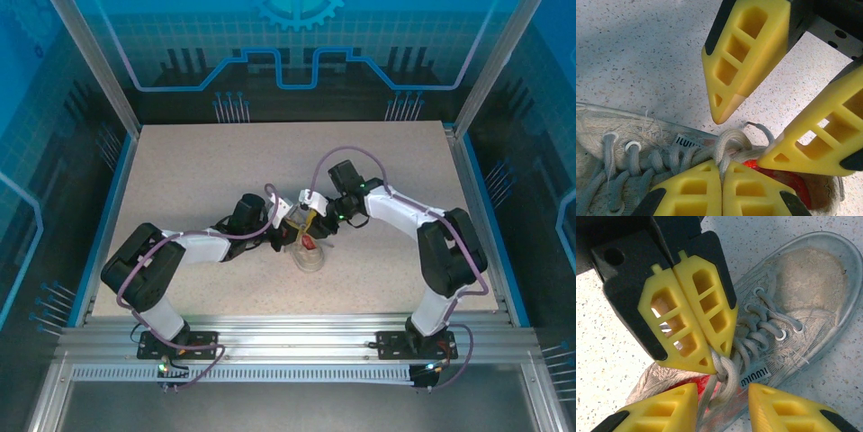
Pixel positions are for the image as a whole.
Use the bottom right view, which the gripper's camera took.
How far must you still advance to be level with the small white label at <755, 375>?
1) 6.2 cm
2) 26.1 cm
3) 12.7 cm
4) 3.0 cm
=> 4) 3.0 cm
lateral offset of the small white label at <755, 375> from the gripper fingers?
1) 2.4 cm right
2) 2.4 cm left
=> 1) 2.4 cm right
